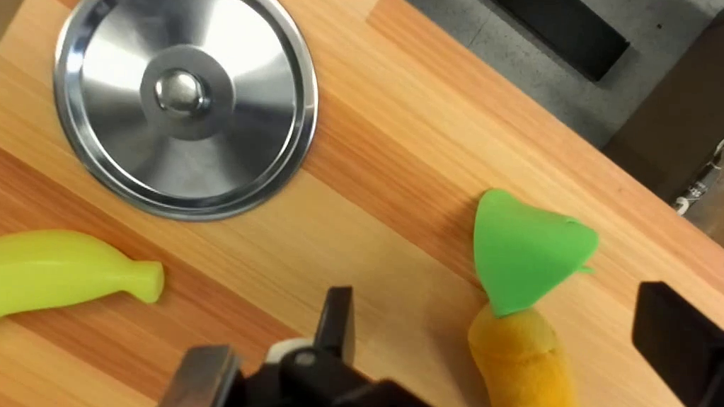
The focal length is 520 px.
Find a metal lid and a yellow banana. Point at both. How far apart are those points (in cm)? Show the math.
Metal lid: pixel (186, 146), depth ≈ 20.7 cm
Yellow banana: pixel (48, 274), depth ≈ 19.3 cm
Difference across the image ≈ 6.7 cm
Depth difference = 20.7 − 19.3 = 1.4 cm
Total distance = √(difference across the image² + depth difference²) = √(6.7² + 1.4²) = 6.8 cm
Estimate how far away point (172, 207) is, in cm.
21.1
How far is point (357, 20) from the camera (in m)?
0.206
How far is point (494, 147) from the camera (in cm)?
21.9
